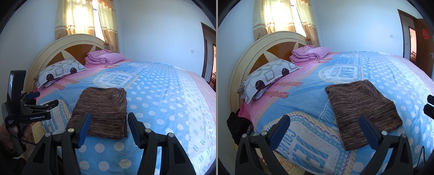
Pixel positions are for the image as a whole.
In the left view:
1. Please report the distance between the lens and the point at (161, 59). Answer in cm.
The camera is 176 centimetres from the point at (161, 59).
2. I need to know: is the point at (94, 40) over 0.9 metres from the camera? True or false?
true
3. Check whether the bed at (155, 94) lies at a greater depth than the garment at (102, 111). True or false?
true
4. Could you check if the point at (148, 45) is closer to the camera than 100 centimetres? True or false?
false
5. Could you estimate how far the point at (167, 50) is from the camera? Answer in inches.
About 61 inches.
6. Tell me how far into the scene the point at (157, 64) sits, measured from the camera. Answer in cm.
Around 111 centimetres.
